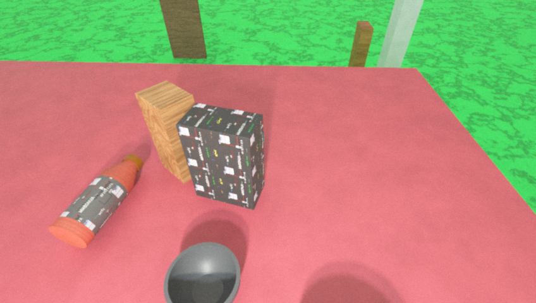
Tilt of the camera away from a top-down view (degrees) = 48 degrees
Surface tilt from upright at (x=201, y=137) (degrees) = 0 degrees
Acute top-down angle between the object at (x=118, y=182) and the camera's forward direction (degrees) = 14 degrees
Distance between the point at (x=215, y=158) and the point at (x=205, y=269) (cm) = 13.9 centimetres
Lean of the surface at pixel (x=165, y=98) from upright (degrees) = 90 degrees
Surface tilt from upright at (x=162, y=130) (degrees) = 0 degrees
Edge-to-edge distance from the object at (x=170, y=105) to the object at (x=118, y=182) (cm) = 2.7 centimetres
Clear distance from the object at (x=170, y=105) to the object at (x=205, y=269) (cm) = 13.9 centimetres
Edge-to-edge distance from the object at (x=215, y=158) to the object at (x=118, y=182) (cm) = 9.7 centimetres
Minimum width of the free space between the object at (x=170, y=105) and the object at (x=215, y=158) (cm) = 1.3 centimetres
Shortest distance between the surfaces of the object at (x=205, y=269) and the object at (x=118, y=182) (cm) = 13.0 centimetres
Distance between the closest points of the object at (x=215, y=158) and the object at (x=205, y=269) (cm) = 8.4 centimetres
